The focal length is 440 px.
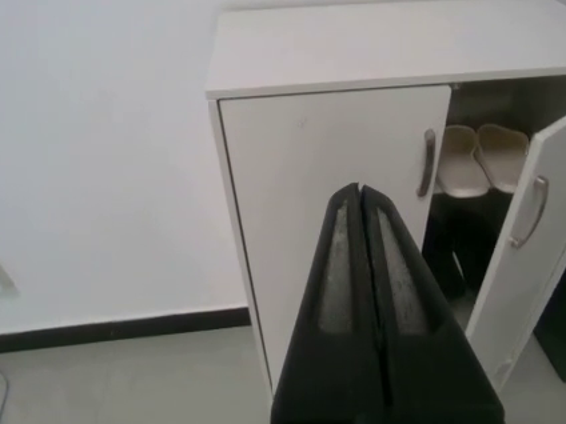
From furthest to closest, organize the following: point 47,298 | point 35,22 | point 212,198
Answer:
point 47,298 > point 212,198 > point 35,22

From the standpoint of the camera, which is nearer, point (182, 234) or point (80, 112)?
point (80, 112)

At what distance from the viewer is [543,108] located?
0.77m

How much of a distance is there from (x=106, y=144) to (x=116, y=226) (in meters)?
0.21

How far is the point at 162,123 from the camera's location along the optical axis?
875 mm

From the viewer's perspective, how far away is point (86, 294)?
3.842ft

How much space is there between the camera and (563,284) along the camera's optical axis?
40.31 inches

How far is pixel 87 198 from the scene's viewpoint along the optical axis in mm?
980

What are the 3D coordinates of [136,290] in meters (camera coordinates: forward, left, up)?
(1.178, 0.382, -0.206)

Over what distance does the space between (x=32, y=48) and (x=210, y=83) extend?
457 millimetres

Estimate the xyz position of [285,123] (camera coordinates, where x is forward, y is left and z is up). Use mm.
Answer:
(524, -3, 106)

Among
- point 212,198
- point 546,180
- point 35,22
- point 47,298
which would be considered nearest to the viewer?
point 546,180

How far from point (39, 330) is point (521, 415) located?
1.30 metres

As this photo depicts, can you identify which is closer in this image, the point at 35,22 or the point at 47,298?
the point at 35,22

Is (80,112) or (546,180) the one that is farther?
(80,112)

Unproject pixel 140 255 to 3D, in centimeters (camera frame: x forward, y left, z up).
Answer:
(109.7, 34.6, -10.7)

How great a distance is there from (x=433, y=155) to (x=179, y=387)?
37.29 inches

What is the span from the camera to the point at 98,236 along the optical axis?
1.05 metres

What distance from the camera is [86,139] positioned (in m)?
0.89

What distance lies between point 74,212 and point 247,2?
59.3cm

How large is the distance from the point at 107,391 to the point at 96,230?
1.508ft

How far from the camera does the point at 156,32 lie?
772mm

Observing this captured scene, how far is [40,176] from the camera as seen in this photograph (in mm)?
940
